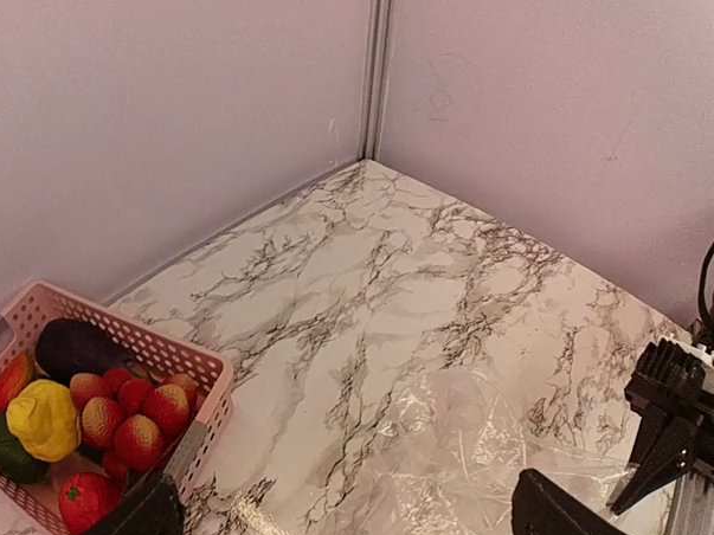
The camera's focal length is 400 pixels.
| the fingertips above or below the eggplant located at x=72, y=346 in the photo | below |
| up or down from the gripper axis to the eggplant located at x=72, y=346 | down |
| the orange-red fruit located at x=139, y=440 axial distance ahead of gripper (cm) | 11 |
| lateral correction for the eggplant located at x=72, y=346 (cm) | 27 to the left |
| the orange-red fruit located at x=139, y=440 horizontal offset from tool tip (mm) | 141 to the left |
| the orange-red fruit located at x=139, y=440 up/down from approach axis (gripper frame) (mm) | 105 down |
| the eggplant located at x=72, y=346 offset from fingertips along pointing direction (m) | 0.22 |
